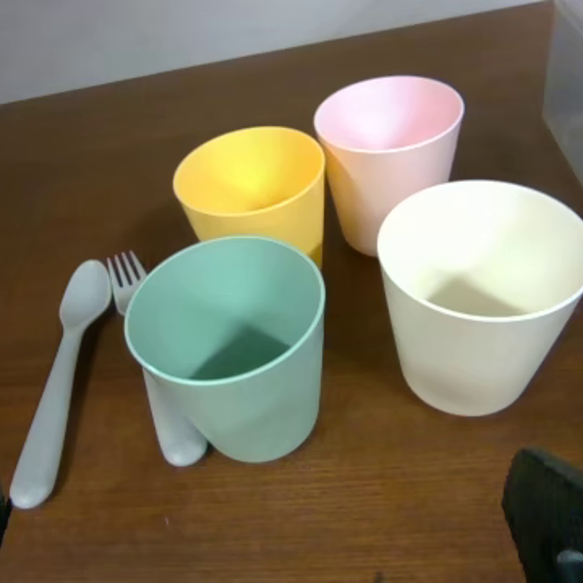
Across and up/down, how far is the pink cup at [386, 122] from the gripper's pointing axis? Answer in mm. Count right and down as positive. [+74, -26]
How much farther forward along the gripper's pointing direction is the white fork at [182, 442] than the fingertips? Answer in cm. 12
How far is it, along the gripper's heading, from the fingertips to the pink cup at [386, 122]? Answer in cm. 25
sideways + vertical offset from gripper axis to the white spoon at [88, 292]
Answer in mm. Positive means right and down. [-109, +74]
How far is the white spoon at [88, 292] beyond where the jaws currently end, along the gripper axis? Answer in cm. 23
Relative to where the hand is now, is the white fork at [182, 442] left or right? left
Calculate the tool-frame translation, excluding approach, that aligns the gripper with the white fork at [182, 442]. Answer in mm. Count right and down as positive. [-37, +103]
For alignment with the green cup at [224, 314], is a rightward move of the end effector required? No.
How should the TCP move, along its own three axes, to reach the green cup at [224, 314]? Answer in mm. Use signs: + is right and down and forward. [-17, +47, +150]
